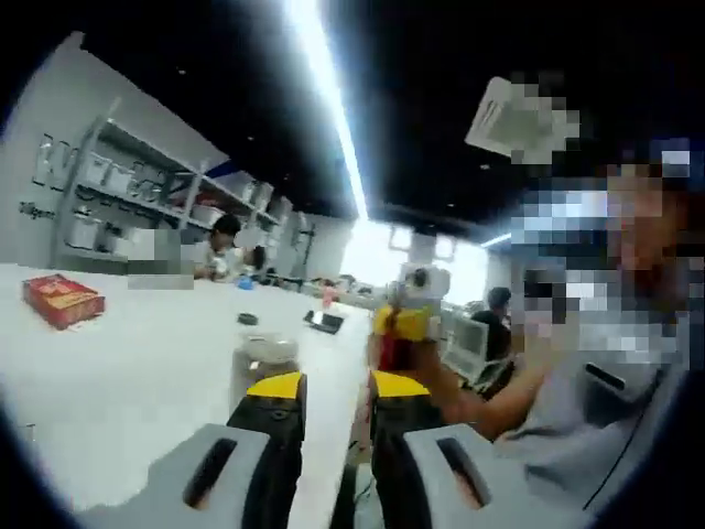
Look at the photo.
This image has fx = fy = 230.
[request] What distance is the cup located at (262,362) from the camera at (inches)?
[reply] 7.7 inches
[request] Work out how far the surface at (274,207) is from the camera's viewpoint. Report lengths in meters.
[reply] 4.678 meters
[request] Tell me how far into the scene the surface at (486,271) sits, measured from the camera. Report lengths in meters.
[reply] 4.759 meters
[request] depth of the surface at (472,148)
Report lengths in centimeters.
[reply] 212.9 centimeters
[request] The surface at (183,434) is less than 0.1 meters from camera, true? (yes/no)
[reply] no
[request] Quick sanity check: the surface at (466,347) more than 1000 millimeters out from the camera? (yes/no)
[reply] yes
